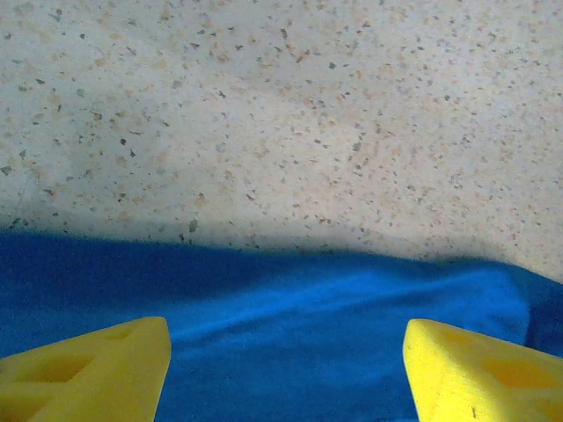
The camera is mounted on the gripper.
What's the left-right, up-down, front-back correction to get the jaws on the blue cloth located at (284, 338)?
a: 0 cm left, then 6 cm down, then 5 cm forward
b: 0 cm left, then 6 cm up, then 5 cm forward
a: 0 cm left, then 6 cm down, then 5 cm forward

